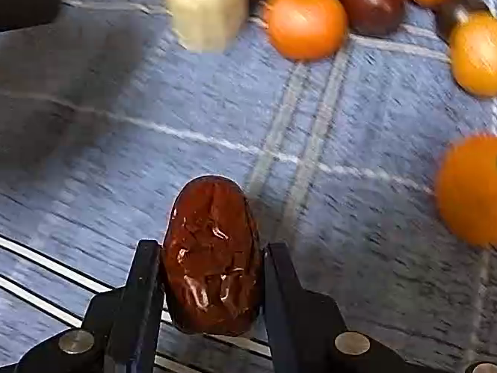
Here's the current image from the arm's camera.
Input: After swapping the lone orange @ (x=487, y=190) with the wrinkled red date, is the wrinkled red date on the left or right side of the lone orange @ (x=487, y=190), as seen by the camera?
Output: right
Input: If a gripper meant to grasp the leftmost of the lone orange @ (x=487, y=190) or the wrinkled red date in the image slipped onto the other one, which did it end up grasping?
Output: the lone orange
